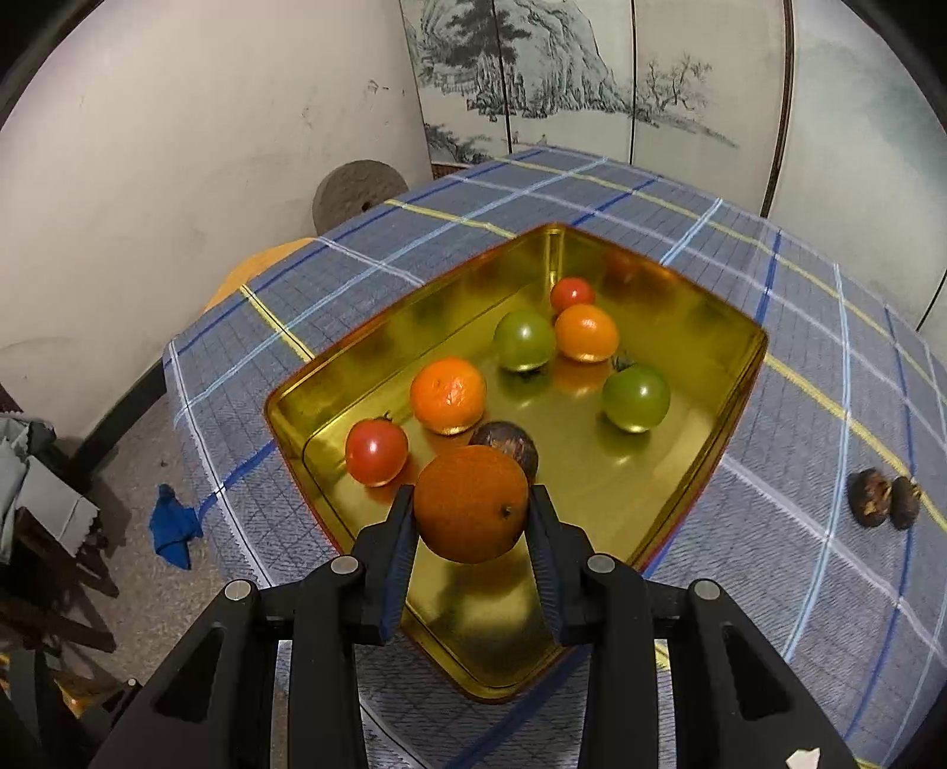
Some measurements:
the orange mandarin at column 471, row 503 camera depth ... 4.2 in
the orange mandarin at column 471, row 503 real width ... 1.4 in
